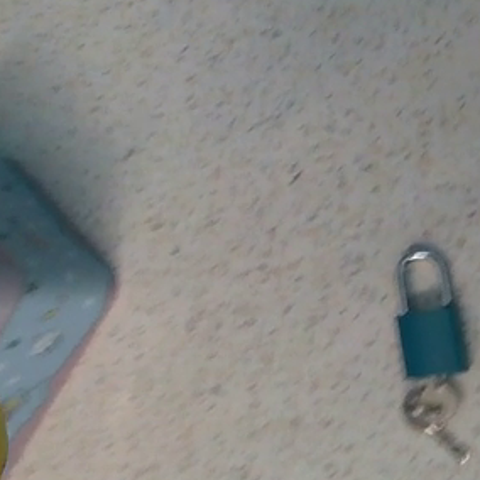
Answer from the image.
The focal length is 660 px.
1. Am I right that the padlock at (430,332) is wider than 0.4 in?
yes
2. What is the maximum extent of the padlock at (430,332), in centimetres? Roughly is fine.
approx. 5 cm
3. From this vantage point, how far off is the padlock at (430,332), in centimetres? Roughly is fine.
approx. 24 cm
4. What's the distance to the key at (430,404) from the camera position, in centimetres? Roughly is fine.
approx. 25 cm
